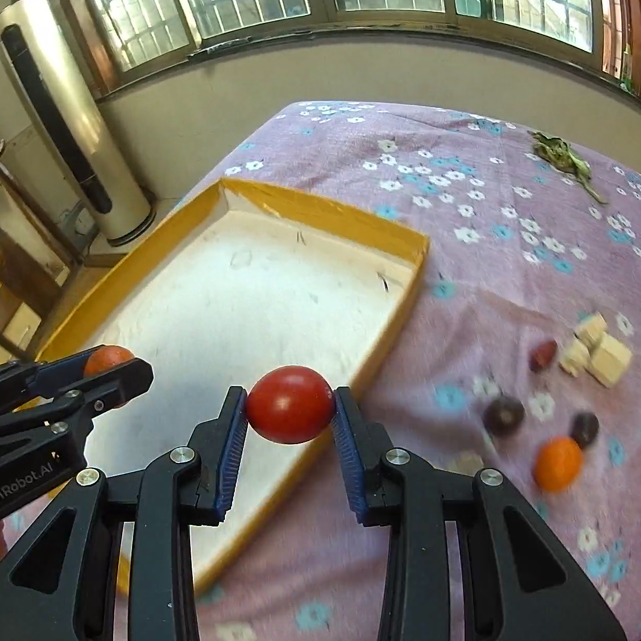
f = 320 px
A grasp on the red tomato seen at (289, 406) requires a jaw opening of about 0.03 meters.
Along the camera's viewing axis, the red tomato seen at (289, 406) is 0.10 meters out.
